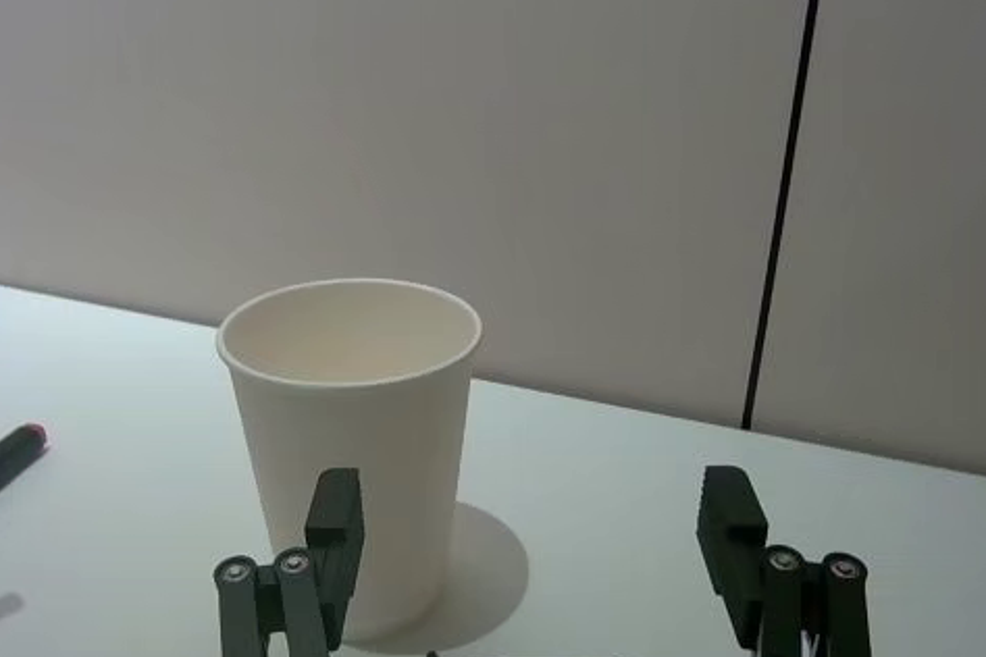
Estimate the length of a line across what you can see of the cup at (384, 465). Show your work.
Physical span ~ 12.8 cm
Edge pixels: (333, 280), (425, 609)
Span in the image = sqrt((425 - 333)**2 + (609 - 280)**2) = 342 px
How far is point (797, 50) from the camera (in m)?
0.363
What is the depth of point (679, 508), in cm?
37.2
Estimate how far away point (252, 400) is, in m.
0.251
